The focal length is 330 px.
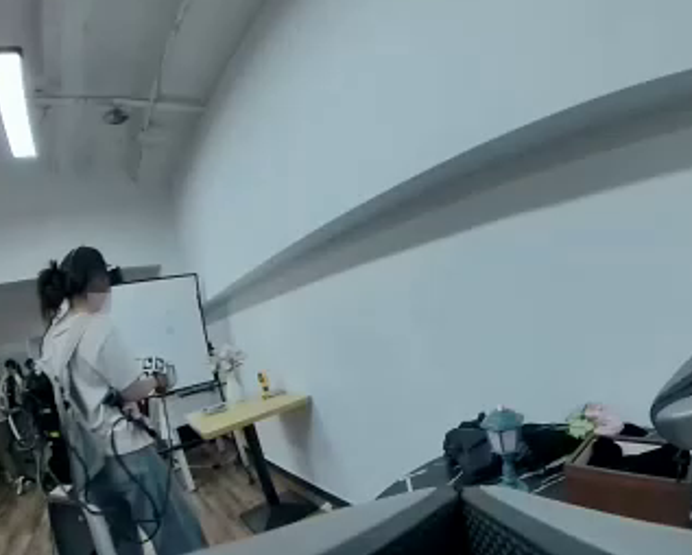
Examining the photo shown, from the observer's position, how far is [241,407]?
185.8 cm

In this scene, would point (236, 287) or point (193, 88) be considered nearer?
point (236, 287)

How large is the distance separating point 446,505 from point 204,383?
2.93m

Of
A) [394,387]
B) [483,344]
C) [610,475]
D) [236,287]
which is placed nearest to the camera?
[610,475]

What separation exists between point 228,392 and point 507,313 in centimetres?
181.1

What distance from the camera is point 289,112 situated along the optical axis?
4.982 ft

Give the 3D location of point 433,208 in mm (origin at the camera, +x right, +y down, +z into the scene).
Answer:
(274, -230, 1050)

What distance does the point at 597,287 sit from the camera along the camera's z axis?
63.8 centimetres

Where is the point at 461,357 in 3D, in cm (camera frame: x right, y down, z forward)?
(36.1, 25.3, 98.0)

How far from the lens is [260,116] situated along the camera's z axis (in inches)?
70.14

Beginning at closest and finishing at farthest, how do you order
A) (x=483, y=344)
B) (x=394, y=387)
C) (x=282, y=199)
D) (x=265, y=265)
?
(x=483, y=344)
(x=394, y=387)
(x=282, y=199)
(x=265, y=265)

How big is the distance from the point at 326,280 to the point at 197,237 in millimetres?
1852

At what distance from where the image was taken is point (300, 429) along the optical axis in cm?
197.2

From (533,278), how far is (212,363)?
6.220 ft

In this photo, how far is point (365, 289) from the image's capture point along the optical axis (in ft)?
4.45

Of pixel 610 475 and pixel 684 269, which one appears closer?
pixel 610 475

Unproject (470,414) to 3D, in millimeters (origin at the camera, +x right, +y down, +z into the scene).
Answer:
(390, 446, 954)

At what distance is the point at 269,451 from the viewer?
246.7 cm

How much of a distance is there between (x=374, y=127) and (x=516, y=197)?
50.8 cm

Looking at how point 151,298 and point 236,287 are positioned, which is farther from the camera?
point 151,298

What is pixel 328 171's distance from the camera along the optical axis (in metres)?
1.26

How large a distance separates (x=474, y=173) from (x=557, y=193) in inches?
10.49

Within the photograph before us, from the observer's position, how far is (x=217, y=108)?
8.082 ft
